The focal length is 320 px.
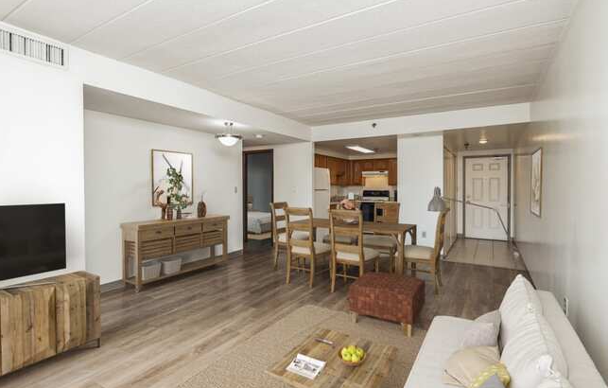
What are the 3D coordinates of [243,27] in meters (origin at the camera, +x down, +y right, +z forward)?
(-1.28, -0.47, 2.49)

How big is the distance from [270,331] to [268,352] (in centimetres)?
37

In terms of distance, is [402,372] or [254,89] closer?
[402,372]

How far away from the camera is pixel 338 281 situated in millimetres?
4415

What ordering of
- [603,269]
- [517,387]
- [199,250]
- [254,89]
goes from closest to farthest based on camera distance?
1. [517,387]
2. [603,269]
3. [254,89]
4. [199,250]

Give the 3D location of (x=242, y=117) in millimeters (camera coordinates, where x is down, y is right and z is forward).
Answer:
(-1101, -889, 4658)

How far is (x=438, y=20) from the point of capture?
2.36 meters

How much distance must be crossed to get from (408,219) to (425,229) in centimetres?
37

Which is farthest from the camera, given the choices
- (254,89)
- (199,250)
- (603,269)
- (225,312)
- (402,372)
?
(199,250)

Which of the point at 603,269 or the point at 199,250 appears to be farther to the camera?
the point at 199,250

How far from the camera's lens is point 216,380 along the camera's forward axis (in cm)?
216

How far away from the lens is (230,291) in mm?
4018

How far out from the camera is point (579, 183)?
6.79 feet

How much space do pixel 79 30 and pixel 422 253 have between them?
13.2ft

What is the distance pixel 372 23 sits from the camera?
241cm

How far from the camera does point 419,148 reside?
19.5 feet

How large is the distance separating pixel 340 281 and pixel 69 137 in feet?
11.3

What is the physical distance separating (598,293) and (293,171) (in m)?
5.39

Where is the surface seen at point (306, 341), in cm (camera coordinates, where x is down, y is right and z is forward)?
(93, 2, 204)

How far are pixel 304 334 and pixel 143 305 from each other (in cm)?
190

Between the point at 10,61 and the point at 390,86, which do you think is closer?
the point at 10,61

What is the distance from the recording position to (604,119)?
62.8 inches

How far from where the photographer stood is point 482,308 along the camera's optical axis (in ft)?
11.2
